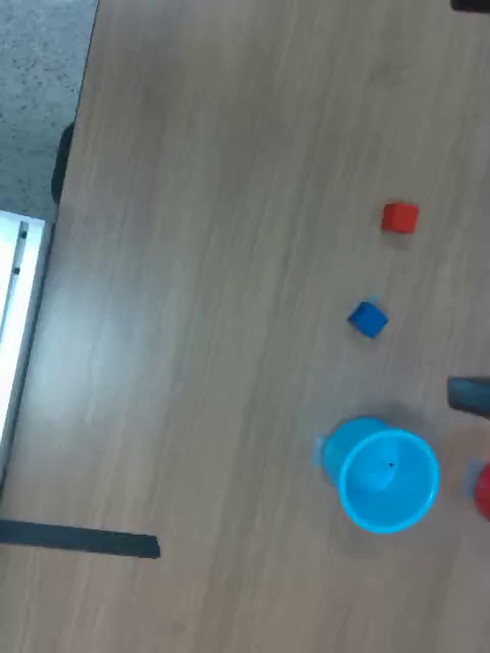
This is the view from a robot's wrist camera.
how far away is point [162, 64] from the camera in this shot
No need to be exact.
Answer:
57 centimeters.
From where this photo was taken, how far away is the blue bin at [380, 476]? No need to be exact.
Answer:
65 centimeters.
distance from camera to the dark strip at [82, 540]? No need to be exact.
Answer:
60 centimeters.
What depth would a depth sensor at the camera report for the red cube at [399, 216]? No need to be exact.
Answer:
60 centimeters.
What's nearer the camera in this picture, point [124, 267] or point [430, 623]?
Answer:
Point [124, 267].
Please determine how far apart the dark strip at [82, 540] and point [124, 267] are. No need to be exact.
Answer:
26 centimeters.
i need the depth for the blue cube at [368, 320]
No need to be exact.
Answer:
61 centimeters.
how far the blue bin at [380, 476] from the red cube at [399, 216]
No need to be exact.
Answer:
27 centimeters.
